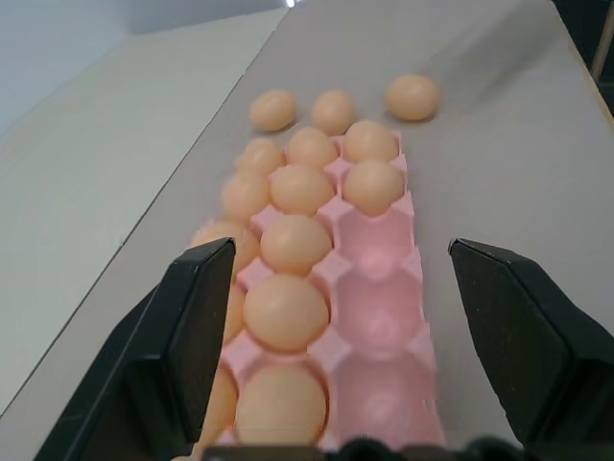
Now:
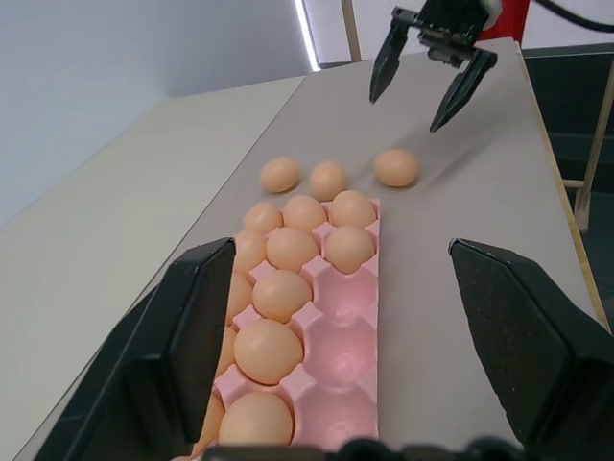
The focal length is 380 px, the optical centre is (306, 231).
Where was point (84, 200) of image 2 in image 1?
[44, 150]
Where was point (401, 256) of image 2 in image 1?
[429, 197]
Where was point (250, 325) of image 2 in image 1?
[262, 283]
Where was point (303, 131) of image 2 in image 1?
[296, 64]
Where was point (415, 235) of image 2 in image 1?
[444, 172]
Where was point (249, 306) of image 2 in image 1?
[257, 259]
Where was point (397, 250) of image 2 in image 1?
[424, 189]
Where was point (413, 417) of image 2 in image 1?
[471, 383]
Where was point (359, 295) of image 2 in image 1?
[388, 241]
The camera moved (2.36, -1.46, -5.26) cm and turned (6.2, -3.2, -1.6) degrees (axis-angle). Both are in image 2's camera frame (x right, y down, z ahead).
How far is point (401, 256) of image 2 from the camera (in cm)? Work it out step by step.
Match in image 1: (429, 197)
Lens distortion: small
With the camera's turn undone = (429, 197) rotated by (-6.2, 3.2, 1.6) degrees = (453, 242)
Parallax in x = 453 − 401 = 52 px
Pixels from centre = 453 − 306 = 147 px
Depth = (focal length × move right − pixels from centre × move ahead) ÷ parallax = (380 × 2.36 − 147 × (-5.26)) ÷ 52 = (896.8 − (-773.22)) ÷ 52 = 1670.02 ÷ 52 = 32.1 cm
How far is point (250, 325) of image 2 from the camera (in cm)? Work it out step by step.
Match in image 1: (262, 283)
Lens distortion: small
With the camera's turn undone = (262, 283) rotated by (-6.2, 3.2, 1.6) degrees = (281, 324)
Parallax in x = 281 − 250 = 31 px
Pixels from centre = 281 − 306 = -25 px
Depth = (focal length × move right − pixels from centre × move ahead) ÷ parallax = (380 × 2.36 − (-25) × (-5.26)) ÷ 31 = (896.8 − 131.5) ÷ 31 = 765.3 ÷ 31 = 24.7 cm
